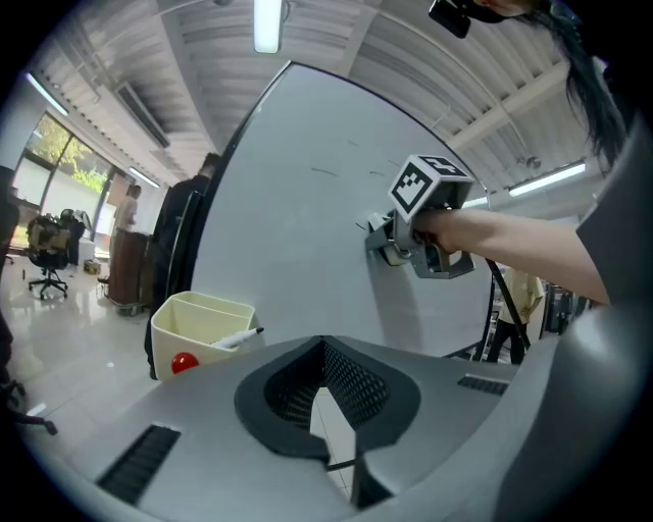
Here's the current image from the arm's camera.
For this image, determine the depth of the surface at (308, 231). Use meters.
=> 0.278 m.
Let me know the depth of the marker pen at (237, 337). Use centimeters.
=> 14.3 cm.
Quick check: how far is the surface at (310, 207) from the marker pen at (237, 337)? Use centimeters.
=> 24.1 cm.
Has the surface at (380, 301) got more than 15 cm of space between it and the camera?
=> Yep.
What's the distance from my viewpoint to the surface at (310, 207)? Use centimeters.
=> 28.2 cm.
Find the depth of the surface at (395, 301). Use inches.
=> 13.1 in.
